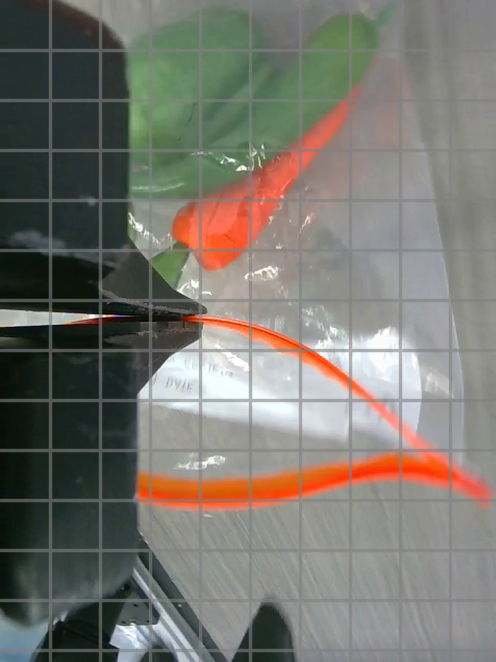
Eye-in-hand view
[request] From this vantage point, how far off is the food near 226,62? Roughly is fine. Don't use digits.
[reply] Twenty-three centimetres
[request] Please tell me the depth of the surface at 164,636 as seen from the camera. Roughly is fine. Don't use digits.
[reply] Sixty centimetres
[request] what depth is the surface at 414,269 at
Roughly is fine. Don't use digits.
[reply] Twenty-nine centimetres
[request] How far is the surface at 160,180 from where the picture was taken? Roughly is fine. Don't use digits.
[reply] Twenty-seven centimetres
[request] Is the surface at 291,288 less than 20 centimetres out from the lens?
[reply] No
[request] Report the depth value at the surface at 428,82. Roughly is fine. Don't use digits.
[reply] Twenty-three centimetres
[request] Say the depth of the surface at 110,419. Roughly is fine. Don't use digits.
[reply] Three centimetres
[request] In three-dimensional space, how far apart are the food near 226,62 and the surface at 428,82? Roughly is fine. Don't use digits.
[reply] Twelve centimetres
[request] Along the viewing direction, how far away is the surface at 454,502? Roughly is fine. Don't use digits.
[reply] Thirty-nine centimetres
